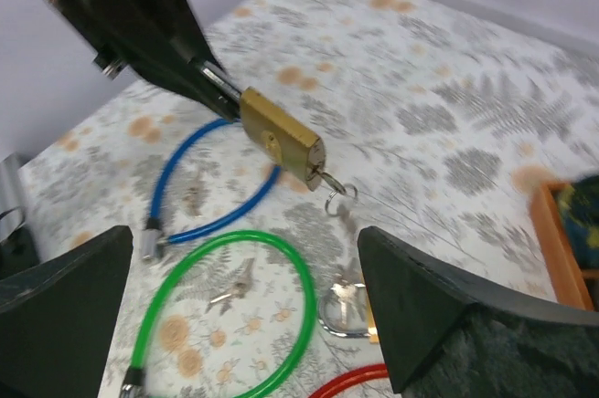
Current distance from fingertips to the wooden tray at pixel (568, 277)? roughly 32.2 centimeters
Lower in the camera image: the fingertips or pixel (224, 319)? pixel (224, 319)
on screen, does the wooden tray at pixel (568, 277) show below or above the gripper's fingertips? below
